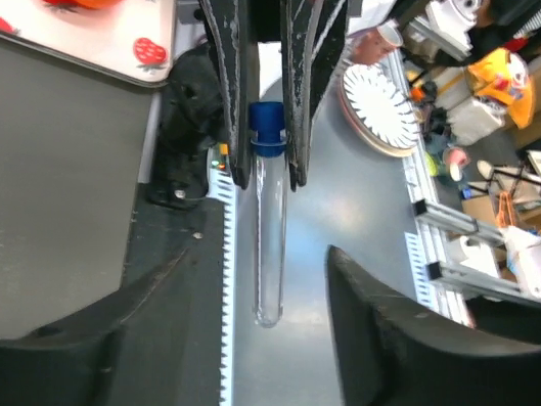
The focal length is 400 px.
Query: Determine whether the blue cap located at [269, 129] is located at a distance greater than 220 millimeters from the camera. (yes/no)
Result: No
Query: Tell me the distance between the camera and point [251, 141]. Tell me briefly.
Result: The range from the camera to point [251, 141] is 127 millimeters.
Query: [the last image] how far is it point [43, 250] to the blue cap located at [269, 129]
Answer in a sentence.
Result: A string stretched from point [43, 250] to the blue cap located at [269, 129] would measure 334 millimeters.
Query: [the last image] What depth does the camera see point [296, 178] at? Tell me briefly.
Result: Measured from the camera, point [296, 178] is 126 millimeters away.
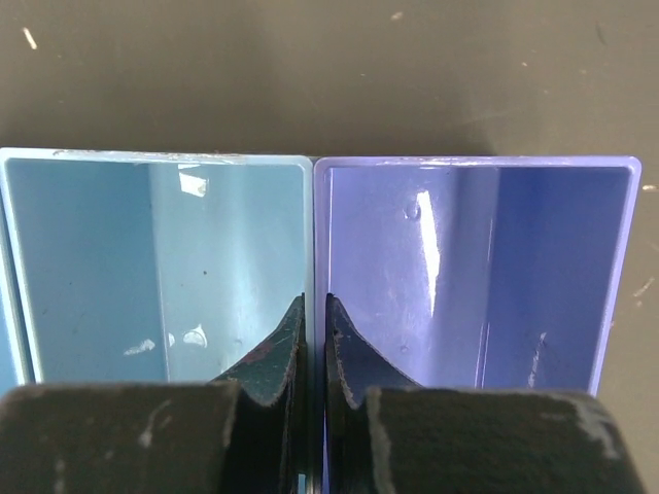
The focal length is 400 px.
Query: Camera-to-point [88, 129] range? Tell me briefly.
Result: Point [88, 129] has a depth from the camera of 162 millimeters.
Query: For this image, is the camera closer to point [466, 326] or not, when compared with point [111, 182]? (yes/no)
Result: No
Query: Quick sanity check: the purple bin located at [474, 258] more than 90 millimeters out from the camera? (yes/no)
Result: Yes
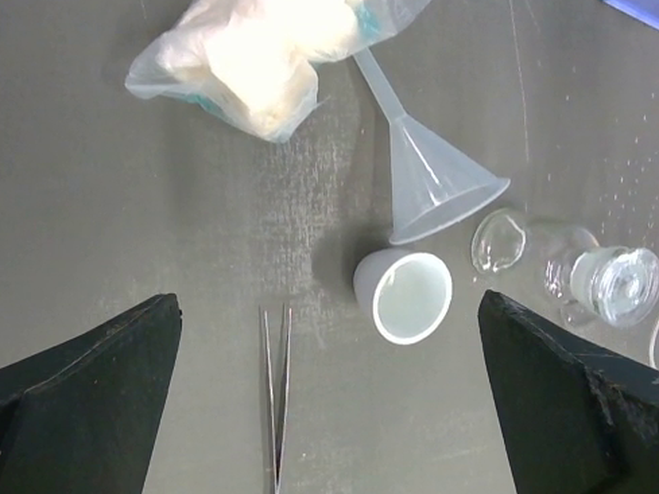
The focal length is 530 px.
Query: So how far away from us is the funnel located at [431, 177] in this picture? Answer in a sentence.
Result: From the viewpoint of this photo, the funnel located at [431, 177] is 243 millimeters away.
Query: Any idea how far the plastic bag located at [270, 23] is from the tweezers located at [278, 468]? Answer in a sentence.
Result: The 3D distance between the plastic bag located at [270, 23] and the tweezers located at [278, 468] comes to 226 millimeters.
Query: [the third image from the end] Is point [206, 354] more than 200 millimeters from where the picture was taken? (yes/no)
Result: Yes
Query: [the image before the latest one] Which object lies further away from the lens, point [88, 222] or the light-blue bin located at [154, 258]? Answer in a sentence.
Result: Between the light-blue bin located at [154, 258] and point [88, 222], the one that lies farther from the camera is the light-blue bin located at [154, 258].
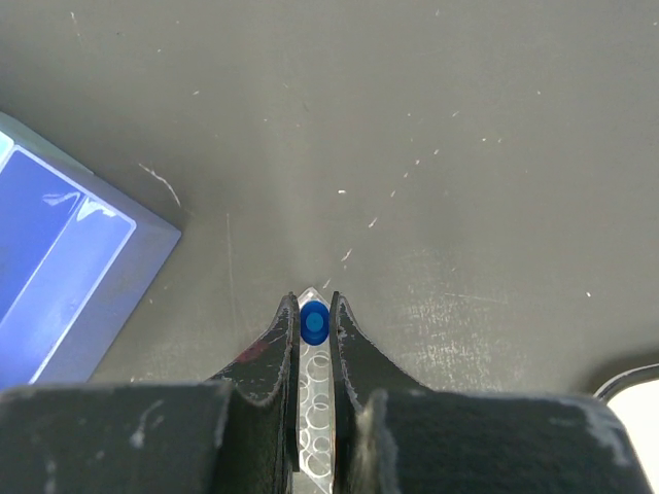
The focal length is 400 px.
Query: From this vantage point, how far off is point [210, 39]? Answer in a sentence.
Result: From the viewpoint of this photo, point [210, 39] is 273 millimeters away.
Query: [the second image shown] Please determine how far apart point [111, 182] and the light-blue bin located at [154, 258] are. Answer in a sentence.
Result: The direct distance between point [111, 182] and the light-blue bin located at [154, 258] works out to 39 millimeters.
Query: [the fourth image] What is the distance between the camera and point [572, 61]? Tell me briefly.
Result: The camera is separated from point [572, 61] by 265 millimeters.
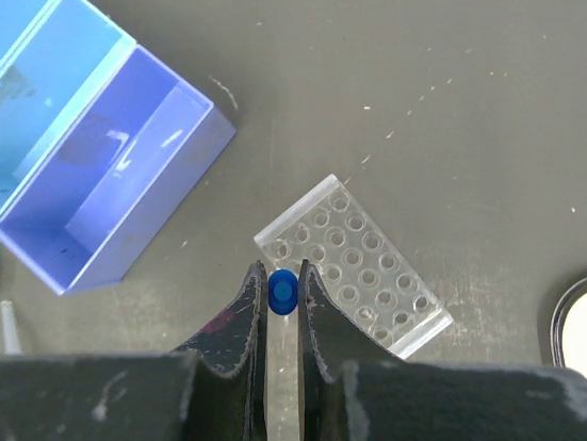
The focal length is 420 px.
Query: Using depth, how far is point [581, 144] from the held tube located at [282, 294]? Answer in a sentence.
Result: The direct distance between point [581, 144] and the held tube located at [282, 294] works out to 301 millimeters.
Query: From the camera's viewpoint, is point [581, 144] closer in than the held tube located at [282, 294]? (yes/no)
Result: No
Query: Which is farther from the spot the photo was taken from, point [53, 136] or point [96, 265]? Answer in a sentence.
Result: Of point [53, 136] and point [96, 265], the more distant from the viewpoint is point [53, 136].
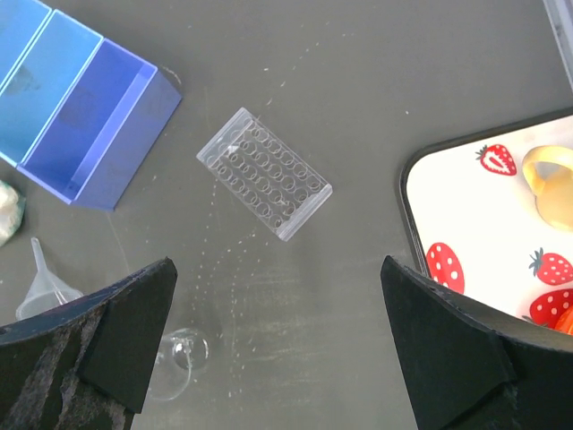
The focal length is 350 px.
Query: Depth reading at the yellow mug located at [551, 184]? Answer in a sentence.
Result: The yellow mug located at [551, 184] appears at a camera distance of 324 millimeters.
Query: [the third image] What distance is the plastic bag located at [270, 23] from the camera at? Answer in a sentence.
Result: Judging by eye, the plastic bag located at [270, 23] is 196 millimeters from the camera.
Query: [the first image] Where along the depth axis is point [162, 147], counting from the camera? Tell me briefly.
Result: Measured from the camera, point [162, 147] is 482 millimeters away.
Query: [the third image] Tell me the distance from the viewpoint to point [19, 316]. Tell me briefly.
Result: Point [19, 316] lies at roughly 218 millimeters from the camera.
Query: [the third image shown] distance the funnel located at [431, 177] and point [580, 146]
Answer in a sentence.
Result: The segment joining the funnel located at [431, 177] and point [580, 146] has a length of 142 millimeters.
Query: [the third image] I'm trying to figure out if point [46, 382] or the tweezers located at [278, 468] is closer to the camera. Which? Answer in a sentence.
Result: In the comparison between point [46, 382] and the tweezers located at [278, 468], the closer to the camera is point [46, 382].
